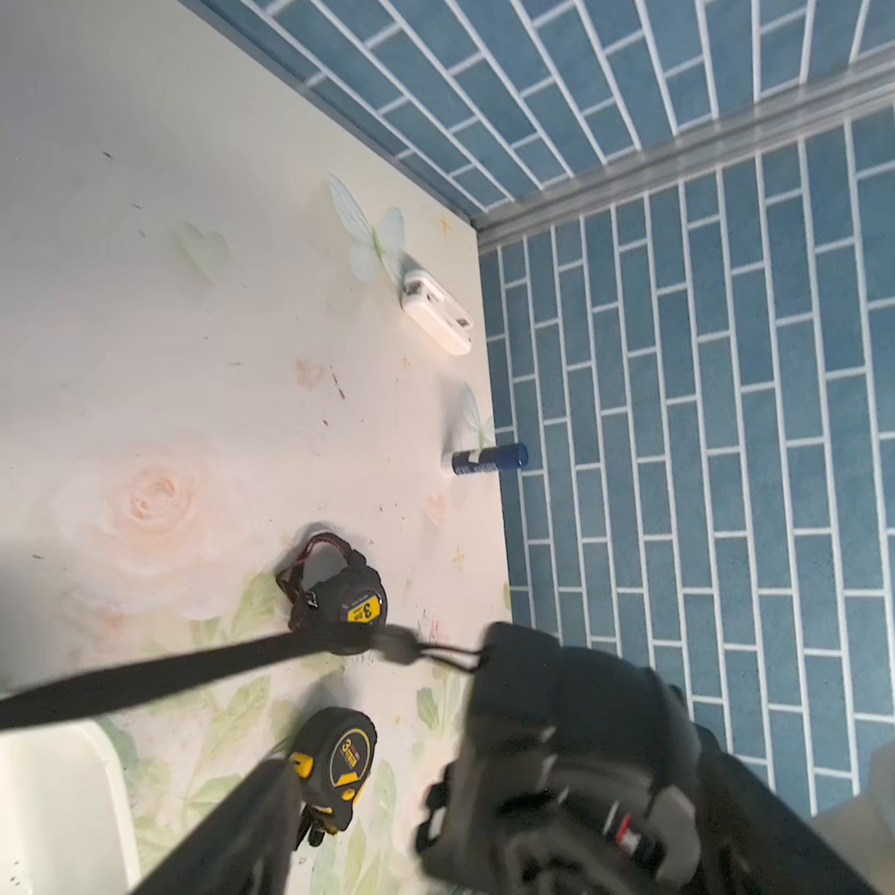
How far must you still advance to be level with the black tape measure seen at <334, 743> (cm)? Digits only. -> 17.5
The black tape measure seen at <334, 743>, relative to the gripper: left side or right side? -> left
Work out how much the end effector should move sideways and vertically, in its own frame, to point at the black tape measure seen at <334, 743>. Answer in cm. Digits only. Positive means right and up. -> -11.3, -22.8
